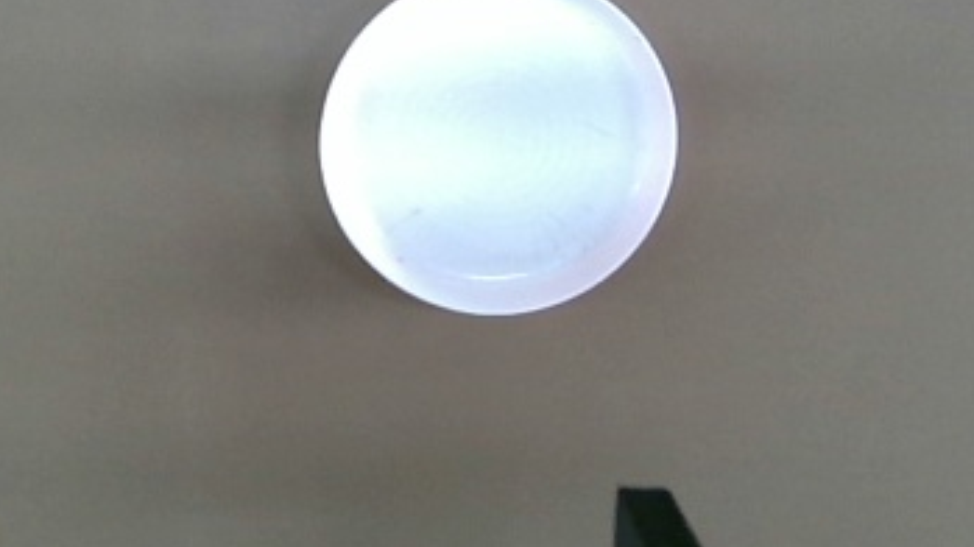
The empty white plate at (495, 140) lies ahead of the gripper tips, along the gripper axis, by 41 centimeters.
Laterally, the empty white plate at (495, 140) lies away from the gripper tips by 8 centimeters to the right.
